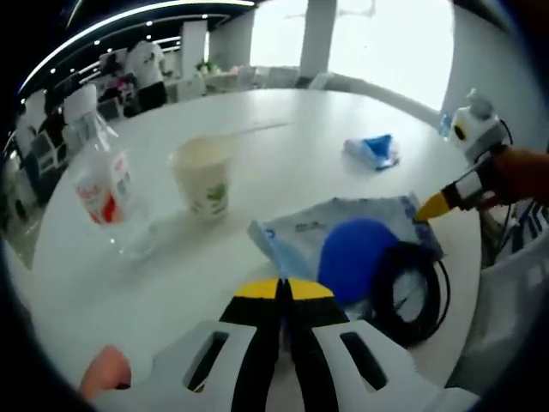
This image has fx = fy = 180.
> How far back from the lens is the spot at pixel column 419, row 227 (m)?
0.175 m
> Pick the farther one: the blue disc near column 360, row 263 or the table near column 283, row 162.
the table
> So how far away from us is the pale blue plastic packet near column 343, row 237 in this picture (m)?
0.156 m
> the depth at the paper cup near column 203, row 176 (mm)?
152 mm
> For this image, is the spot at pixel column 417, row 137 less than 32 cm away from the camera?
no
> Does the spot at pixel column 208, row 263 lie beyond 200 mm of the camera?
no
